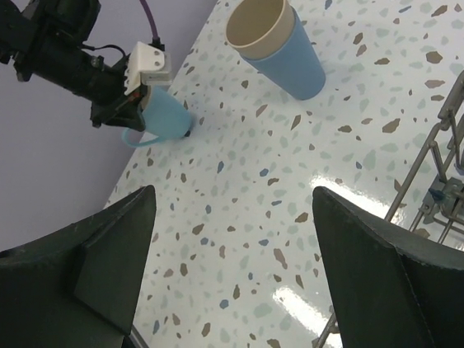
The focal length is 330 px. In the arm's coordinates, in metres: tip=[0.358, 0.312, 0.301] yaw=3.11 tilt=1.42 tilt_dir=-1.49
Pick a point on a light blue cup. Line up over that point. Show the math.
Light blue cup: pixel (166, 119)
Going straight down, the gripper lands at: (385, 274)
Error right in the picture: about -0.288 m
Error up in the picture: about 0.271 m
Picture right, in the arm's axes = (cos(yaw), sin(yaw)) = (cos(3.11), sin(3.11)) = (-1.000, 0.032)
Picture up, in the arm's axes = (-sin(yaw), cos(yaw)) = (-0.032, -1.000)
Move = error right * picture right + error up * picture up = -0.288 * (-1.000, 0.032) + 0.271 * (-0.032, -1.000) = (0.279, -0.280) m
New position = tip + move = (0.358, 0.312) + (0.279, -0.280) = (0.637, 0.032) m
Length of the move = sqrt(0.279^2 + (-0.280)^2) = 0.395 m
Lined up before the move (within 0.02 m)? 0.395 >= 0.02, so no
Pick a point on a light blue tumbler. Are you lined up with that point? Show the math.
Light blue tumbler: pixel (250, 26)
Going straight down, the gripper lands at: (385, 274)
Error right in the picture: about -0.075 m
Error up in the picture: about 0.305 m
Picture right, in the arm's axes = (cos(yaw), sin(yaw)) = (cos(3.11), sin(3.11)) = (-1.000, 0.032)
Picture up, in the arm's axes = (-sin(yaw), cos(yaw)) = (-0.032, -1.000)
Move = error right * picture right + error up * picture up = -0.075 * (-1.000, 0.032) + 0.305 * (-0.032, -1.000) = (0.065, -0.307) m
New position = tip + move = (0.358, 0.312) + (0.065, -0.307) = (0.423, 0.005) m
Length of the move = sqrt(0.065^2 + (-0.307)^2) = 0.314 m
Lined up (within 0.02 m)? 0.314 >= 0.02, so no
